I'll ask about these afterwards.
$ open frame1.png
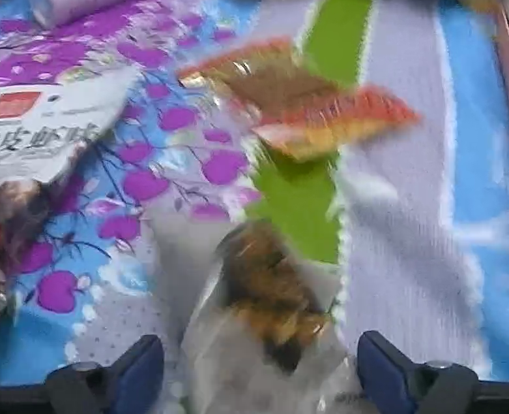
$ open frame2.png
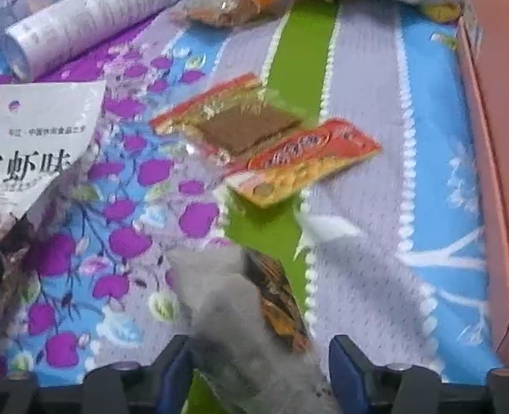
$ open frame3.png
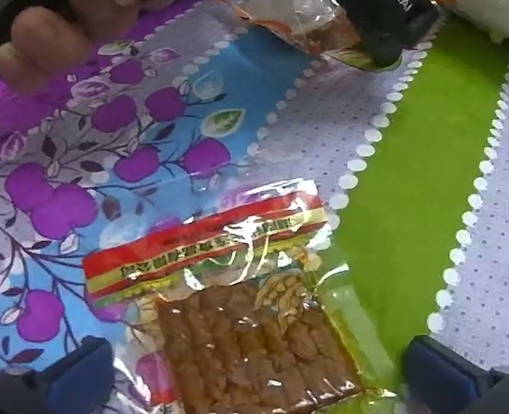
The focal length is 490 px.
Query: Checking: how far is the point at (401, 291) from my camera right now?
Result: Around 6.1 inches.
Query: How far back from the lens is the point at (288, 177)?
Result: About 7.4 inches from the camera.
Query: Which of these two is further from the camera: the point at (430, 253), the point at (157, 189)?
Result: The point at (157, 189).
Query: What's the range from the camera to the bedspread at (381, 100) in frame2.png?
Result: 12.8 inches, roughly.
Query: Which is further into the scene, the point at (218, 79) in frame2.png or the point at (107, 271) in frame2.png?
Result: The point at (218, 79) in frame2.png, it's more distant.
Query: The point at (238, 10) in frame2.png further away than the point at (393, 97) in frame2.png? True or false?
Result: true
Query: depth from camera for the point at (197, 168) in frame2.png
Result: Depth: 11.3 inches.
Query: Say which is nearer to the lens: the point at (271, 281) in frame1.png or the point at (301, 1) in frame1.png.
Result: That's the point at (271, 281) in frame1.png.
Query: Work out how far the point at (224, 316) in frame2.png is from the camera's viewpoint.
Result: It's 5.1 inches away.
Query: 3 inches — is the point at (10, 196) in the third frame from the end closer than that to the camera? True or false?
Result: false
